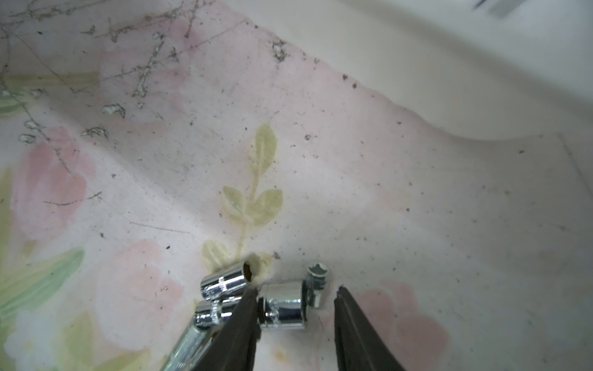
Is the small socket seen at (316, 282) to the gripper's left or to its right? In this image, the small socket seen at (316, 282) sits on the gripper's right.
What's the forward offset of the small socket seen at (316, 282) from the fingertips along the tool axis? In the gripper's forward direction, the gap from the tips to the small socket seen at (316, 282) measures 0.01m.
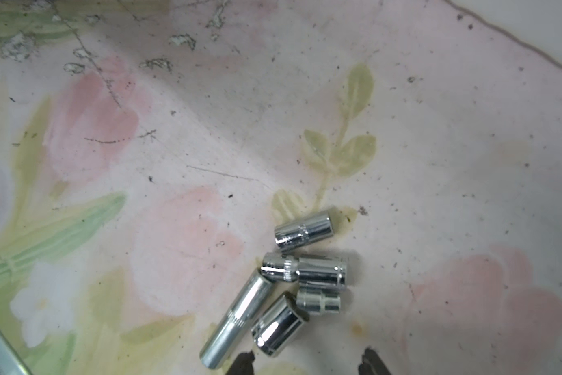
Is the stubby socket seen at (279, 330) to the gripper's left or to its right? In this image, the stubby socket seen at (279, 330) sits on the gripper's left.
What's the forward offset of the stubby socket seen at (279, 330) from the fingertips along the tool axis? In the gripper's forward direction, the gap from the tips to the stubby socket seen at (279, 330) measures 0.02m.
